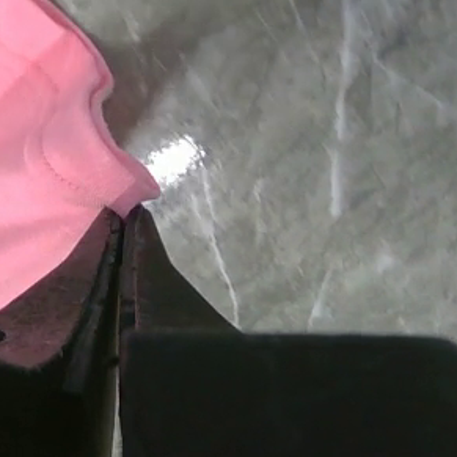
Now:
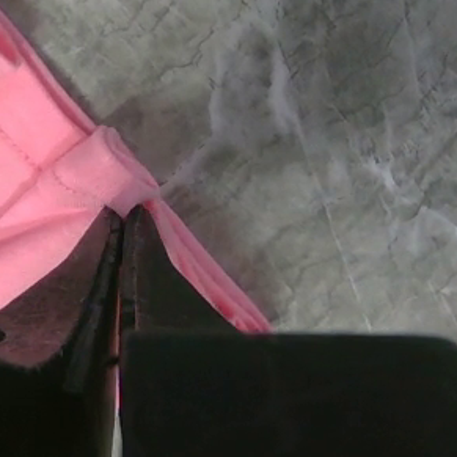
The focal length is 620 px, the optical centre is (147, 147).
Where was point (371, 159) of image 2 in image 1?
out of view
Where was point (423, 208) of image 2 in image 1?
out of view
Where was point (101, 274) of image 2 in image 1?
on the gripper
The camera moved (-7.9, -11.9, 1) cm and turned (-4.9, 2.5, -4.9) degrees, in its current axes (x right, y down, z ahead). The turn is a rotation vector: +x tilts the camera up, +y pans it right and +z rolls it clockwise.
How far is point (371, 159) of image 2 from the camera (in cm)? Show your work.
In image 1: out of view, so can't triangulate
Estimated depth: about 15.2 cm
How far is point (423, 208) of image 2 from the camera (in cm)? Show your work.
In image 1: out of view, so can't triangulate
Estimated depth: about 15.6 cm
